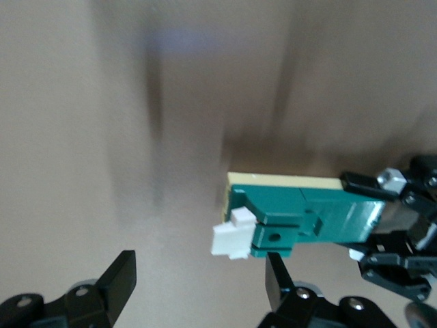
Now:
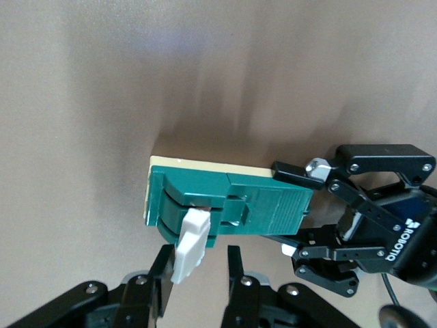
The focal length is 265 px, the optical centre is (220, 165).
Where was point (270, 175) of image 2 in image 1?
[340, 187]
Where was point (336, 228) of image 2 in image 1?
[407, 235]
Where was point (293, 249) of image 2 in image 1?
[361, 254]
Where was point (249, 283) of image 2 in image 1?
on the gripper
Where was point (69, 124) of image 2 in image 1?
[157, 149]
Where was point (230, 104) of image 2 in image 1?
[303, 122]
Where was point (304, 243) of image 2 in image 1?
[373, 249]
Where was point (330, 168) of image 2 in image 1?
[406, 181]
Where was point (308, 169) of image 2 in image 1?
[380, 180]
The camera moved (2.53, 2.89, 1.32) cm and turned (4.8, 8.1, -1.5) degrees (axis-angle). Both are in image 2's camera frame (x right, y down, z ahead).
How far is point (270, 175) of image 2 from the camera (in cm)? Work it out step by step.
In image 1: (340, 187)
Lens distortion: small
With the camera's turn undone = (340, 187) rotated by (-4.8, -8.1, 1.5) degrees = (297, 210)
Parallax in y = 210 - 175 = 35 px
Pixels from centre = 210 - 165 = 45 px
Depth = (focal length * move down - pixels from centre * move ahead) / parallax = (265 * 2.89 - 45 * 1.32) / 35 = (765.85 - 59.4) / 35 = 706.45 / 35 = 20.2 cm
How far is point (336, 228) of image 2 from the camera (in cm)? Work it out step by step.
In image 1: (407, 235)
Lens distortion: small
With the camera's turn undone = (407, 235) rotated by (-4.8, -8.1, 1.5) degrees = (357, 257)
Parallax in y = 257 - 228 = 29 px
Pixels from centre = 257 - 165 = 92 px
Depth = (focal length * move down - pixels from centre * move ahead) / parallax = (265 * 2.89 - 92 * 1.32) / 29 = (765.85 - 121.44) / 29 = 644.41 / 29 = 22.2 cm
